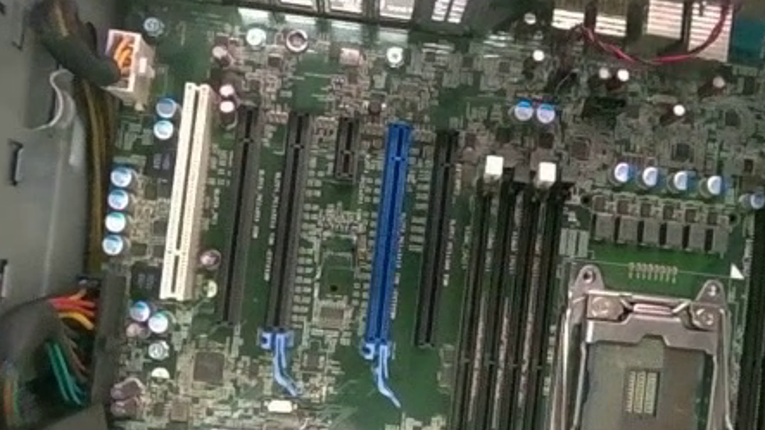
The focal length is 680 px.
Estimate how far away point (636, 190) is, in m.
0.293
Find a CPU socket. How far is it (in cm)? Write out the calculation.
Pixel: (639, 399)
Edge pixels: (553, 384), (727, 397)
Apparent span = √((727 - 553)² + (397 - 384)²) = 174 px
Real span ≈ 7.7 cm
Depth = focal length × real span / apparent span = 680 × 7.7 / 174 = 30.1 cm
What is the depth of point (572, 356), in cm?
28.9
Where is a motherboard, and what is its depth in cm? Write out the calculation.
Pixel: (373, 227)
Edge pixels: (129, 317), (741, 354)
Apparent span = √((741 - 129)² + (354 - 317)²) = 613 px
Real span ≈ 25.8 cm
Depth = focal length × real span / apparent span = 680 × 25.8 / 613 = 28.6 cm
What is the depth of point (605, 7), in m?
0.278
